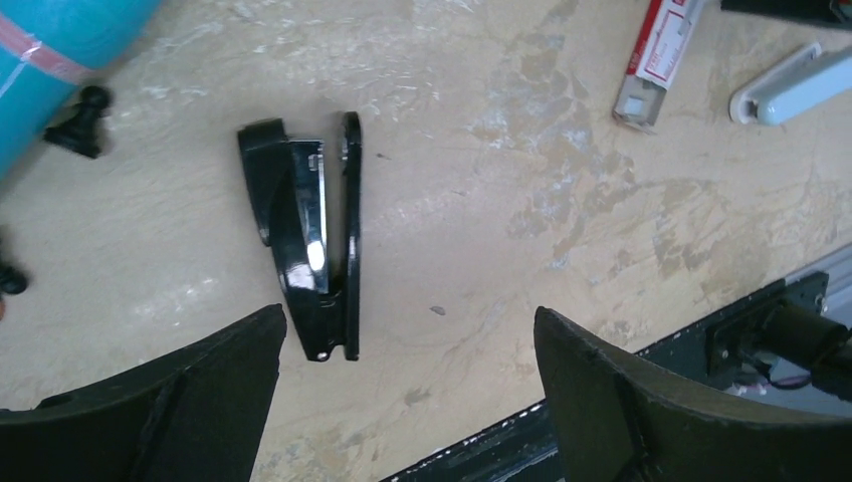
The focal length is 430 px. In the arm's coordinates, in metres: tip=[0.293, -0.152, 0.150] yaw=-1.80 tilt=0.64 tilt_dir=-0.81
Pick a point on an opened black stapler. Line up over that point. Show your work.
Opened black stapler: pixel (306, 250)
Going straight down, the gripper lands at: (342, 230)
Gap right in the image ≈ -0.020 m
Gap up in the image ≈ -0.011 m
Image right, in the arm's axes = (cos(yaw), sin(yaw)) = (cos(-1.80), sin(-1.80)) = (-0.227, -0.974)
Image up, in the arm's axes = (-sin(yaw), cos(yaw)) = (0.974, -0.227)
Move = gap right × image right + gap up × image up = -0.020 × (-0.227, -0.974) + (-0.011) × (0.974, -0.227) = (-0.006, 0.022) m
Goal = tip + move = (0.293, -0.152) + (-0.006, 0.022) = (0.287, -0.130) m
Distance to move = √((-0.006)² + 0.022²) = 0.023 m
Already lined up (within 0.02 m)? 0.023 ≥ 0.02, so no
